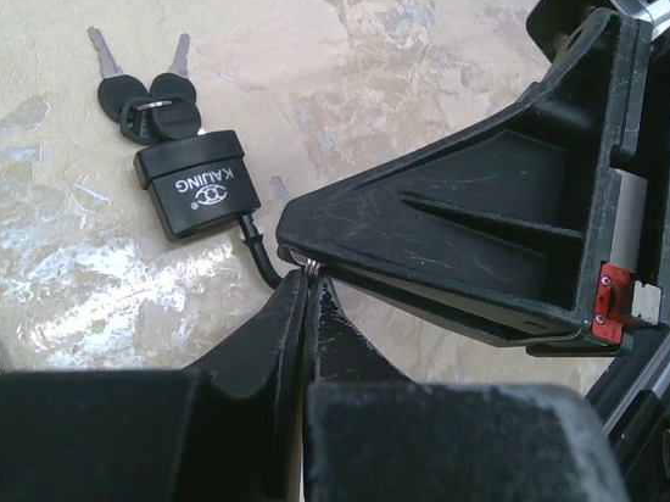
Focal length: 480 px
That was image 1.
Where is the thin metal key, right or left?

left

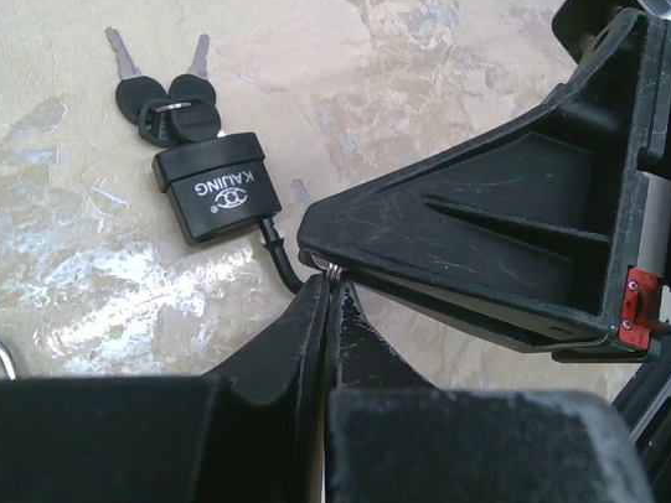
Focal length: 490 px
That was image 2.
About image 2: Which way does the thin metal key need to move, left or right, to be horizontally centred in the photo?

right

